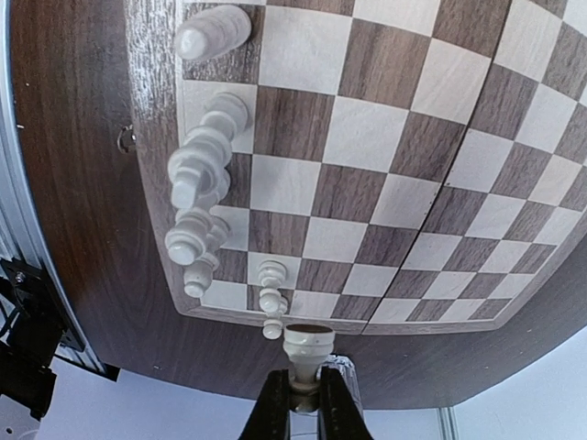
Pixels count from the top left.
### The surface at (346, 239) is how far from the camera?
0.160 meters

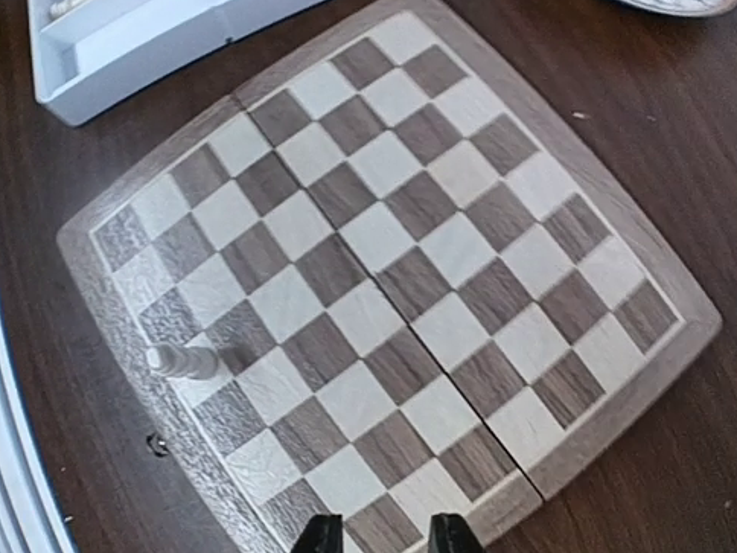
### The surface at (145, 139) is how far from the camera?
0.319 meters

